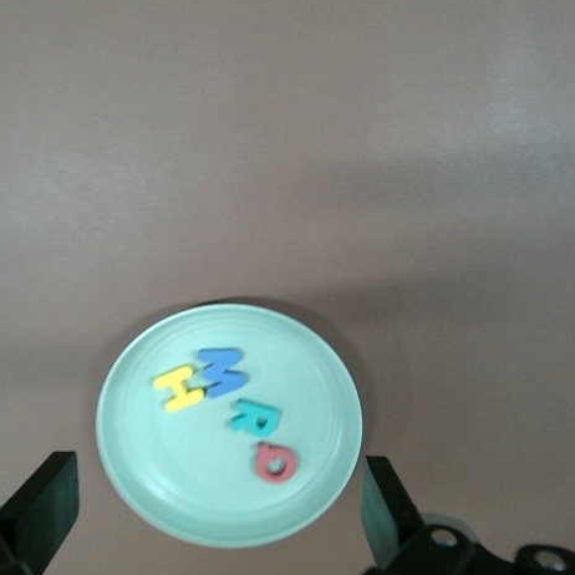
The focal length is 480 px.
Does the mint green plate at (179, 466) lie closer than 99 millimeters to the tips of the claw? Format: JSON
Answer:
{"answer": false}
